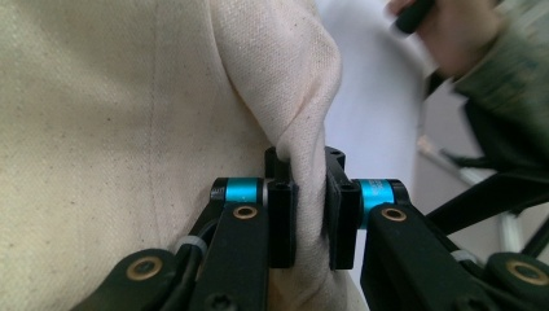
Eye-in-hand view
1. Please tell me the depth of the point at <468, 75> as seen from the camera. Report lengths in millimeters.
roughly 285 millimeters
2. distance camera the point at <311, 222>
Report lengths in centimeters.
roughly 8.9 centimeters
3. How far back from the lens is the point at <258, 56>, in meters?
roughly 0.092 meters
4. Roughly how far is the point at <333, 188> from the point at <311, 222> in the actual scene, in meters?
roughly 0.013 meters
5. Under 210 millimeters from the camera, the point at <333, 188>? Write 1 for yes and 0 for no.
1
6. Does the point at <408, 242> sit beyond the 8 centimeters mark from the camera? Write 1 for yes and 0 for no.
0
